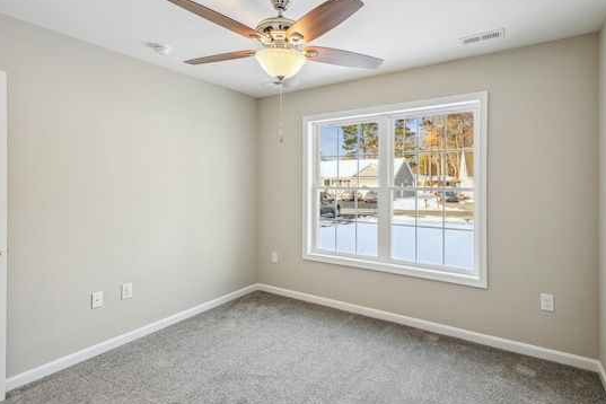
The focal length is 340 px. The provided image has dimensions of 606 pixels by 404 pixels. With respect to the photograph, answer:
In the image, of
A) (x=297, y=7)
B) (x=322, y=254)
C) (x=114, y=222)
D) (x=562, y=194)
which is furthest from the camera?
(x=322, y=254)

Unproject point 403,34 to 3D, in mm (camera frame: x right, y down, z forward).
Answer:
(757, -1259, 2511)

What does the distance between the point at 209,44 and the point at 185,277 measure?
2284 mm

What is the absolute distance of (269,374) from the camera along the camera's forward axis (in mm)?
2568

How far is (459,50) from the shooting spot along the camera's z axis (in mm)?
2769

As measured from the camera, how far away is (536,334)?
2.69 meters

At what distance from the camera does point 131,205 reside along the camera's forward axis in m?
3.16

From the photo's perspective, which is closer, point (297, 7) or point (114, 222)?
point (297, 7)

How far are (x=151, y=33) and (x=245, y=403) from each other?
8.84 feet

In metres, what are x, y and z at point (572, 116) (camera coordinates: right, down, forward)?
(2.06, -0.65, 2.48)

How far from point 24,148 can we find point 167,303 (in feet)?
5.94

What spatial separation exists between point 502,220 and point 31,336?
147 inches

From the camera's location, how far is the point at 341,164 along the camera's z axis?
3.98 metres

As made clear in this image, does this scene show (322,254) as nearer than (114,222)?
No

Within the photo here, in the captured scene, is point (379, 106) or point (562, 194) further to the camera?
point (379, 106)

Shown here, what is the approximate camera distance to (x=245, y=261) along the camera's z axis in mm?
4385

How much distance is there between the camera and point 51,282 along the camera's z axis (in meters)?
2.67

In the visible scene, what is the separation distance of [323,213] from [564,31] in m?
2.80

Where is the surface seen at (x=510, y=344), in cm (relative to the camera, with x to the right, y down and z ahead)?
(175, 120, 280)

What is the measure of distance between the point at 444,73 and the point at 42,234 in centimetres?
353

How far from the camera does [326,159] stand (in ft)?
13.5

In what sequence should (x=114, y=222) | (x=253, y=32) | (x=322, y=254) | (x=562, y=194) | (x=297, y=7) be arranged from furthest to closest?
(x=322, y=254) → (x=114, y=222) → (x=562, y=194) → (x=297, y=7) → (x=253, y=32)

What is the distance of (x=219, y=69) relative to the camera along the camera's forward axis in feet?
11.0
